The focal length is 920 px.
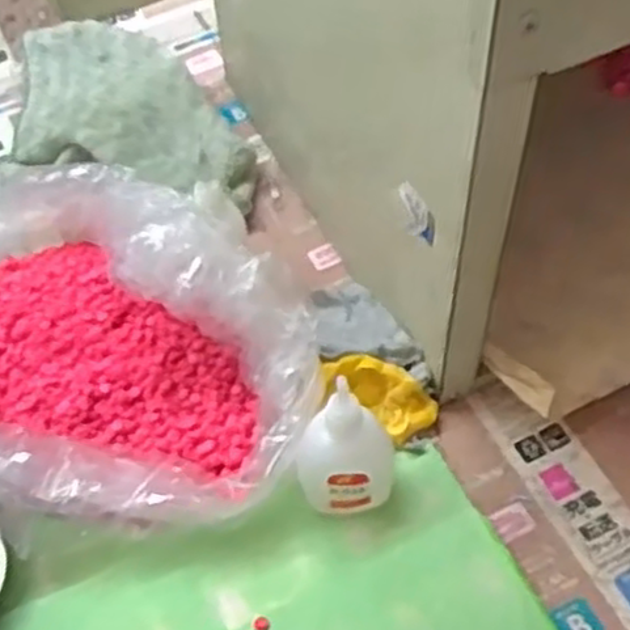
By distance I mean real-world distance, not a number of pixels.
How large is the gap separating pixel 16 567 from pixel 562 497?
269 mm

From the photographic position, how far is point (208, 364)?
48.7 centimetres

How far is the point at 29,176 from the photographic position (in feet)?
1.792

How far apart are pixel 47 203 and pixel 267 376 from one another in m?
0.186

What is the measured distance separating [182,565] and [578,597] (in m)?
0.189

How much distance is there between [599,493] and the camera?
45.1cm

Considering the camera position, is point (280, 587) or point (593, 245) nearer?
point (280, 587)

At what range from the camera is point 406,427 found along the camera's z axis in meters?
0.467

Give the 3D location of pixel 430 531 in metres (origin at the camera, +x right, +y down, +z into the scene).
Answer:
(0.056, 0.106, 0.442)

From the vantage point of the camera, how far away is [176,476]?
0.423 metres

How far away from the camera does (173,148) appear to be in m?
0.597

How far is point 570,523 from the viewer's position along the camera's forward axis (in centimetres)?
44.2

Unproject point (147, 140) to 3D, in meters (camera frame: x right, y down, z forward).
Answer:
(-0.106, -0.110, 0.592)

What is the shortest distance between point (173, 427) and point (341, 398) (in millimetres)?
116

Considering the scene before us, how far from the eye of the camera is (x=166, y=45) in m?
0.667

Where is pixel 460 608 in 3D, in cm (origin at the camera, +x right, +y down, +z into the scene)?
(6.7, 13.6, 41.6)

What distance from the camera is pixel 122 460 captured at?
1.470ft

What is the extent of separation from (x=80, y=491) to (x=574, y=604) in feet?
0.772

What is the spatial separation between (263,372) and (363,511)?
0.277 feet
